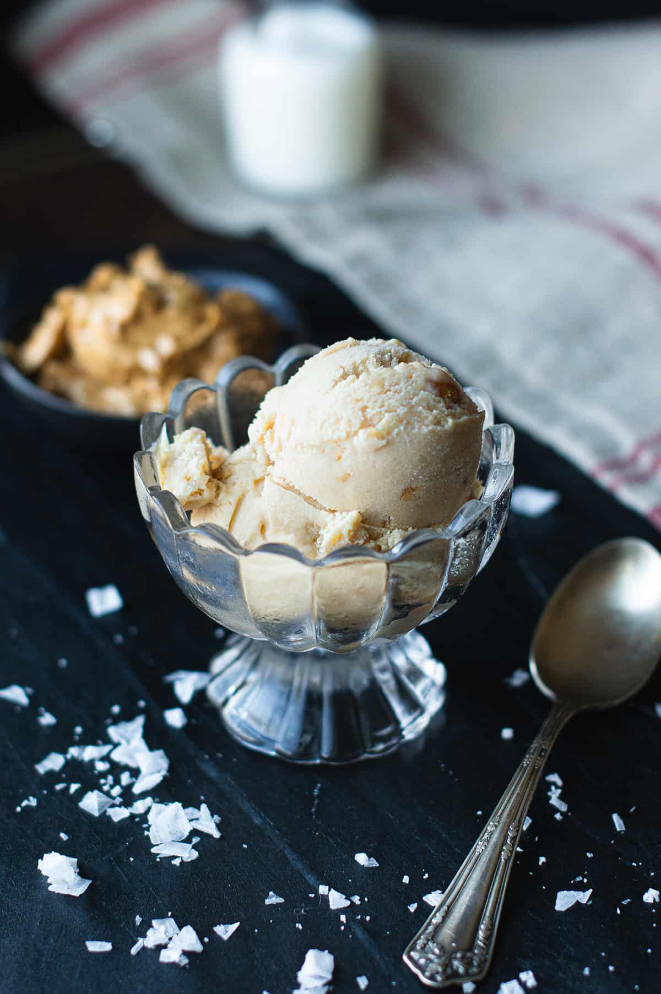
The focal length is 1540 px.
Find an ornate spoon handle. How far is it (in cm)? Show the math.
Location: (481, 879)
Edges: (432, 986), (564, 702)
Size in pixels = √((564 - 432)² + (986 - 702)²) = 313 px
Real size ≈ 7.7 cm
Distance = focal length · real size / size in pixels = 1540 · 7.7 / 313 = 37.9 cm
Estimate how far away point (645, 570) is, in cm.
45.8
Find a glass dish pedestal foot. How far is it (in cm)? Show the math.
Location: (326, 697)
Edges: (211, 699), (443, 697)
Size in pixels = √((443 - 211)² + (699 - 697)²) = 232 px
Real size ≈ 6.5 cm
Distance = focal length · real size / size in pixels = 1540 · 6.5 / 232 = 43.1 cm
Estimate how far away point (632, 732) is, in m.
0.430
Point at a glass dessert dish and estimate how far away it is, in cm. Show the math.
Location: (325, 608)
Edges: (176, 387), (411, 737)
Size in pixels = √((411 - 176)² + (737 - 387)²) = 422 px
Real size ≈ 11.0 cm
Distance = focal length · real size / size in pixels = 1540 · 11.0 / 422 = 40.1 cm
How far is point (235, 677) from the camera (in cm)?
44.1
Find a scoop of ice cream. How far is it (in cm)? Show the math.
Location: (339, 455)
Edges: (178, 497), (482, 417)
Size in pixels = √((482 - 178)² + (497 - 417)²) = 314 px
Real size ≈ 8.1 cm
Distance = focal length · real size / size in pixels = 1540 · 8.1 / 314 = 39.7 cm
